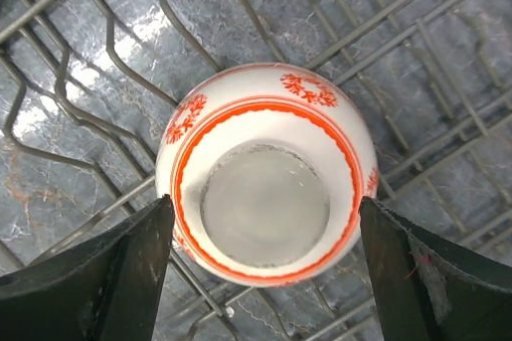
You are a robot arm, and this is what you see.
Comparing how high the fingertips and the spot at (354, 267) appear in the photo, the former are higher.
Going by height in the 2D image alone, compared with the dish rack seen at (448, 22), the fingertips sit lower.
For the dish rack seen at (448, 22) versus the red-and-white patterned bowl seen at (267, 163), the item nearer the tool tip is the red-and-white patterned bowl.
